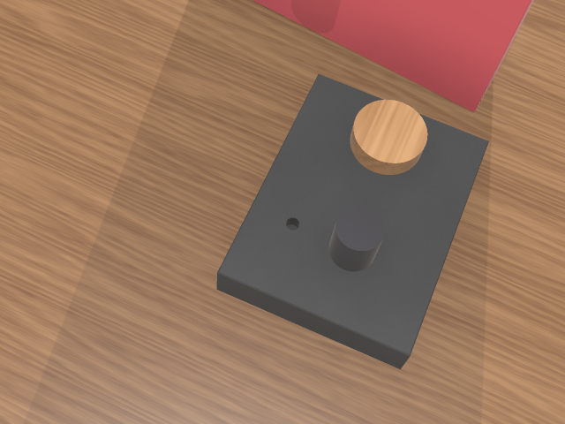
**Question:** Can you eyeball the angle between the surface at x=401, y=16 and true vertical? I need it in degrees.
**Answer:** 0

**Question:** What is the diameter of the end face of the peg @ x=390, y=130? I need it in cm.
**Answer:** 3.0

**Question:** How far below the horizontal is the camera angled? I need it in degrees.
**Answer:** 63

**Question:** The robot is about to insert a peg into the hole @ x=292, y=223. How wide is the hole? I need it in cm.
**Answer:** 0.5

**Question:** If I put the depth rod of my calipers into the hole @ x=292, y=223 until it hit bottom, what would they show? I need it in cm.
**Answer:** 0.6

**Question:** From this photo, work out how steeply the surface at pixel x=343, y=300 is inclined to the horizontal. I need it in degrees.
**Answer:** 0

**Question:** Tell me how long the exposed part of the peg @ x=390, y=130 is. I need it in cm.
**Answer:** 1.0

